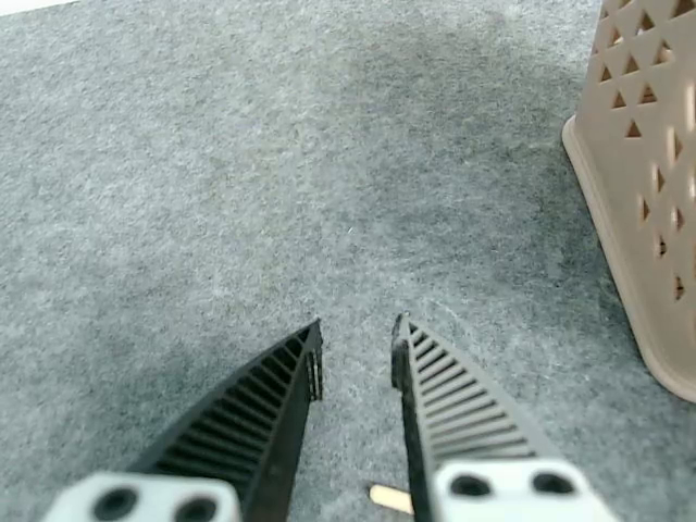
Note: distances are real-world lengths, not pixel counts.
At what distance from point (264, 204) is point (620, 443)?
0.176 metres

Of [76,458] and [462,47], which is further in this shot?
[462,47]

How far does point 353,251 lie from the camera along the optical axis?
0.218 metres

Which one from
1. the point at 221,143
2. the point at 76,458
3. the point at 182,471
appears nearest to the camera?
the point at 182,471

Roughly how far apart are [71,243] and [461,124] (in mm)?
207

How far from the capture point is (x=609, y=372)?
0.563ft

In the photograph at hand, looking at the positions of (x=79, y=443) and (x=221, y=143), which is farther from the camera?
(x=221, y=143)

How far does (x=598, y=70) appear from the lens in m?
0.189

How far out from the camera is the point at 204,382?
19.7cm

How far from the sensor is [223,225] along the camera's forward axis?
0.239 metres

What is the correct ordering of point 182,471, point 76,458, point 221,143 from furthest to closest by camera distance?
1. point 221,143
2. point 76,458
3. point 182,471

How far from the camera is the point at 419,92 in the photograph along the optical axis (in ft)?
0.873

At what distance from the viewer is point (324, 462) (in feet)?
0.566

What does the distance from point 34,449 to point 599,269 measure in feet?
0.769

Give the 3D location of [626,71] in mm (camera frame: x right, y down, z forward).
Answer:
(96, -65, 168)

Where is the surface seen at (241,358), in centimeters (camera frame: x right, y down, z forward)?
(-4.2, 4.0, 20.0)

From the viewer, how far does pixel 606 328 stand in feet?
0.590

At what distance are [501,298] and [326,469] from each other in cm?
9.2

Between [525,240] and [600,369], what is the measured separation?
58 millimetres

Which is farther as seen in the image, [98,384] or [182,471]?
[98,384]

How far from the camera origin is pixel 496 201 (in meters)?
0.219

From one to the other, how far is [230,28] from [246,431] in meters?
0.308

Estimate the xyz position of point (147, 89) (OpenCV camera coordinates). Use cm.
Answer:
(-12.4, -10.7, 30.9)
